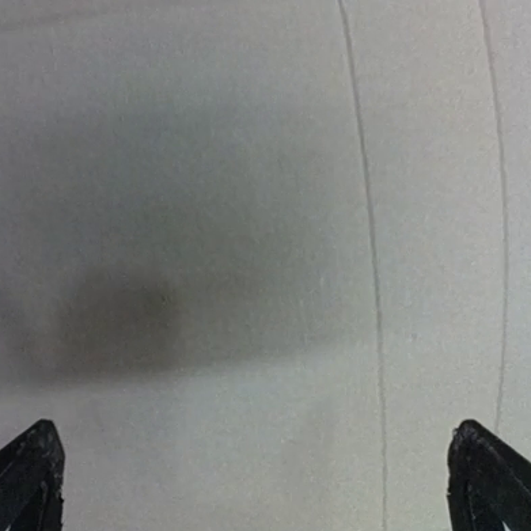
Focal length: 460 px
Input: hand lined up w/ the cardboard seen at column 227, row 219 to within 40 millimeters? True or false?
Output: True
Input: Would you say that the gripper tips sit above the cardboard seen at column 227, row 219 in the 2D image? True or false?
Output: False.
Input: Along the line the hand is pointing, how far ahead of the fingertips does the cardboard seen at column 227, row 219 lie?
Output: Projected onto the approach axis, the distance from the fingertips to the cardboard seen at column 227, row 219 comes to 103 millimeters.
